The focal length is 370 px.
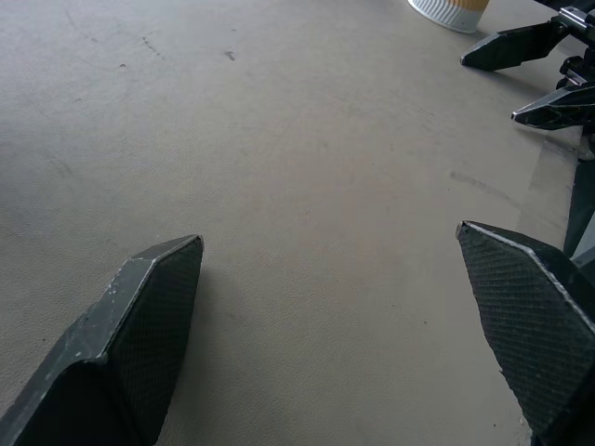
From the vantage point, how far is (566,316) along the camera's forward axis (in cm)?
6.1

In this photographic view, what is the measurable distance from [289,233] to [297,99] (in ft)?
0.263

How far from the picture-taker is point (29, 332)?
8.2 cm

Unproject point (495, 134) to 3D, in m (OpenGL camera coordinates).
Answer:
(0.118, 0.053, -0.215)

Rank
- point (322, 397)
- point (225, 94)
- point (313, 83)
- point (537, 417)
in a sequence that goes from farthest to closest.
1. point (313, 83)
2. point (225, 94)
3. point (322, 397)
4. point (537, 417)

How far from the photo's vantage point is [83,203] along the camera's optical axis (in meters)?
0.106

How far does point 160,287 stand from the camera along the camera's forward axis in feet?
0.238

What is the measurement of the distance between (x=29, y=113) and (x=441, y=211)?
6.13 inches

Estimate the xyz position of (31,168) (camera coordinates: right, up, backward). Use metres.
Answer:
(-0.080, 0.016, -0.109)

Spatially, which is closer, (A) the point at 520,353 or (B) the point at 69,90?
(A) the point at 520,353

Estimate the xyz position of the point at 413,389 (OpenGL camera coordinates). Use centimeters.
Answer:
(3.1, -4.5, -9.7)

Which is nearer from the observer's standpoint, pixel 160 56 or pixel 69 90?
pixel 69 90

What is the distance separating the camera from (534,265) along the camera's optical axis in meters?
0.069

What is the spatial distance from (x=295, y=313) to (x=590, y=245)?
0.133m

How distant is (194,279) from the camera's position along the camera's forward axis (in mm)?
95

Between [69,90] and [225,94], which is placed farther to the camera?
[225,94]

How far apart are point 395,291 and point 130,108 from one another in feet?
0.378

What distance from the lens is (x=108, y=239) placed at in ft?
0.330

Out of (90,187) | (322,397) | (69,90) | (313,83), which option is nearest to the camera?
(322,397)

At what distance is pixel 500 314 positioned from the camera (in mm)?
80

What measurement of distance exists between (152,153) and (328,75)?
11.2 centimetres

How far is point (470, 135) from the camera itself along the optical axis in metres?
0.204

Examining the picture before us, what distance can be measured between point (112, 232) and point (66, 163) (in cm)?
3.2
